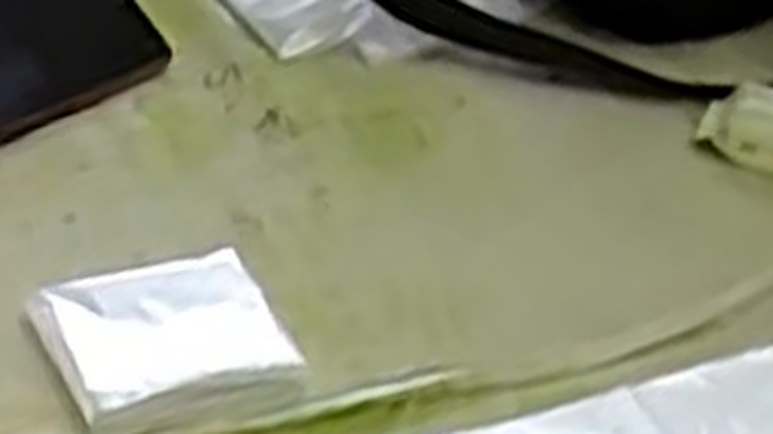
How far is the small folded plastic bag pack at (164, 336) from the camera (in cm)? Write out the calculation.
Edge pixels: (50, 359), (269, 305)
True size ≈ 8.0 cm
Size in the image = √((269 - 50)² + (359 - 305)²) = 226 px
Focal length ≈ 1610 px
Depth = focal length × true size / size in the image = 1610 × 8.0 / 226 = 57.0 cm
